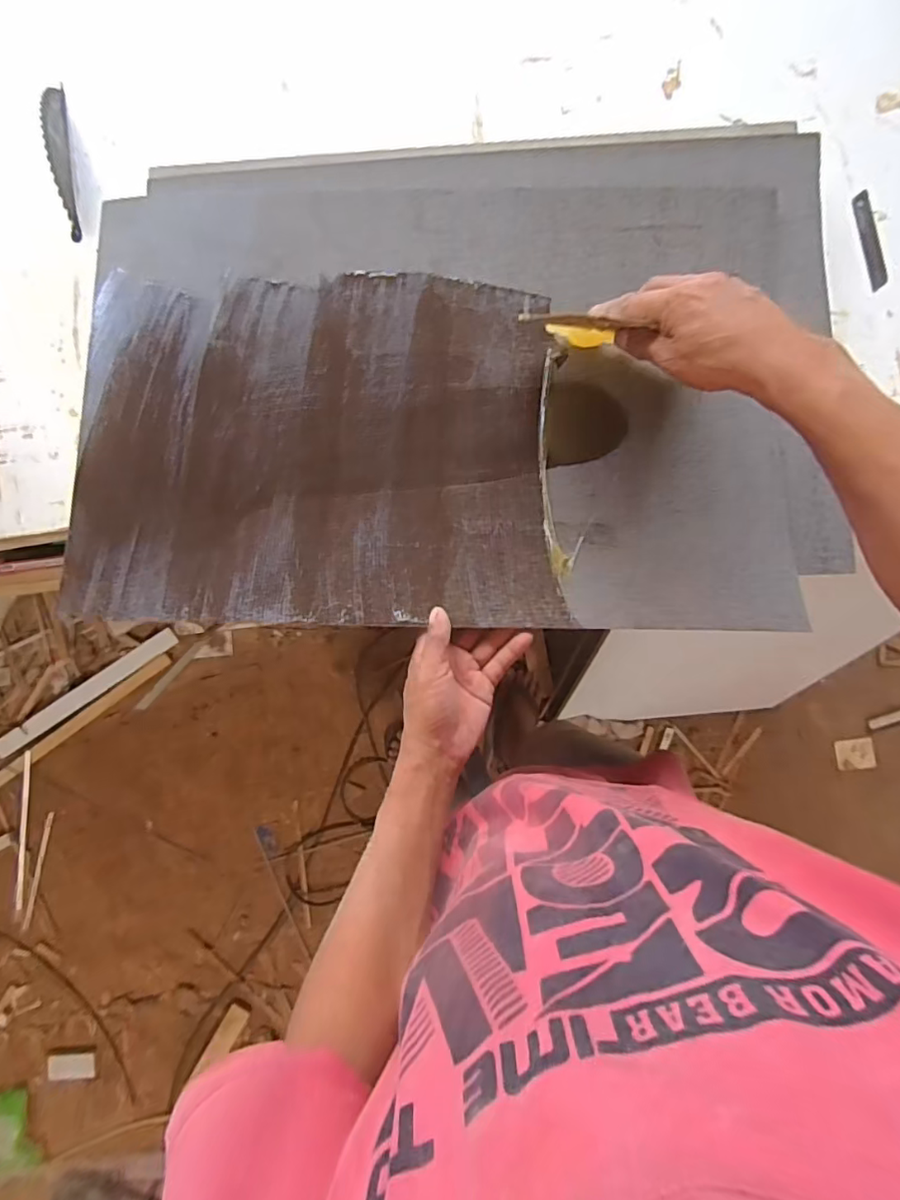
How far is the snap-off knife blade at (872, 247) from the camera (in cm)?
53.6
